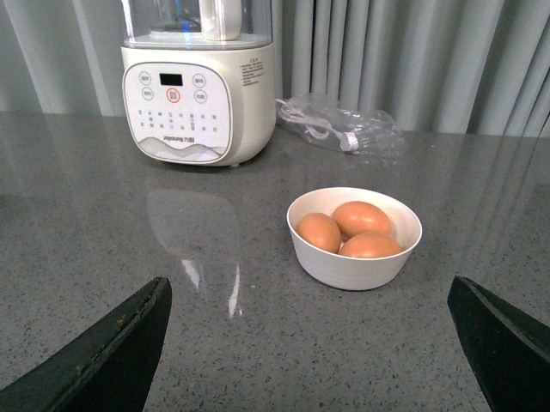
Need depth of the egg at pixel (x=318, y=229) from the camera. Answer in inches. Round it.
It's roughly 12 inches from the lens.
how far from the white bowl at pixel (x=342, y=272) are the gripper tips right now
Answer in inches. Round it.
I estimate 7 inches.
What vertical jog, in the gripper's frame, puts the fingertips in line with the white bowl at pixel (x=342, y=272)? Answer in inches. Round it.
Move the gripper 4 inches down.
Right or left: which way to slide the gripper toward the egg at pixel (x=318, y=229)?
Right, as far as I can tell.
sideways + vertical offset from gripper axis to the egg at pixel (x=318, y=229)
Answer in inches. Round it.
It's 1 inch right and 4 inches down in the gripper's frame.
